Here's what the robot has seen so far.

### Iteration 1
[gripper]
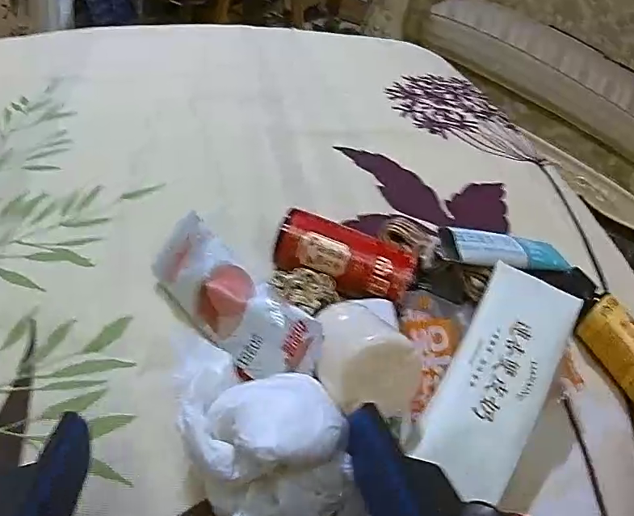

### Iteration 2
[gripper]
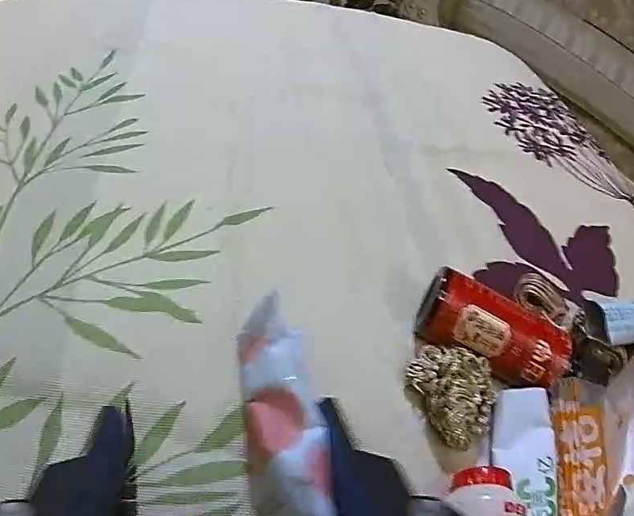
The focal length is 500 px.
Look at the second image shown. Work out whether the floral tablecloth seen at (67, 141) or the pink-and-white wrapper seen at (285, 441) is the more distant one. floral tablecloth
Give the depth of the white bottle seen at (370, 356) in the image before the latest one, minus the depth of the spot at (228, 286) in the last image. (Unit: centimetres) -3.1
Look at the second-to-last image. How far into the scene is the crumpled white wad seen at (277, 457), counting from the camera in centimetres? 10.1
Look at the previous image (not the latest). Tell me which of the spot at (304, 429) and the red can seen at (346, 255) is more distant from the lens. red can seen at (346, 255)
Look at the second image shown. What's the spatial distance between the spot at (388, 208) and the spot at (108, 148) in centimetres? 11.7
